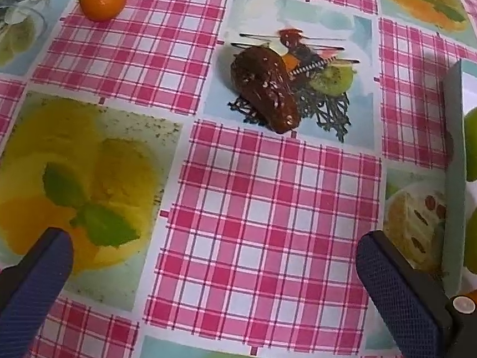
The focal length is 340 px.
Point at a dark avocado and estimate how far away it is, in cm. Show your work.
Location: (266, 87)
Endpoints: (246, 48), (286, 132)
Size in pixels = √((286 - 246)² + (132 - 48)²) = 93 px
Physical size ≈ 5.5 cm
Depth = focal length · physical size / size in pixels = 340 · 5.5 / 93 = 20.1 cm
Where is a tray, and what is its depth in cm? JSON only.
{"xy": [454, 184], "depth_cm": 17.6}
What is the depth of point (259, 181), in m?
0.19
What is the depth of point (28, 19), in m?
0.24
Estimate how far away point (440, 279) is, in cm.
16.3
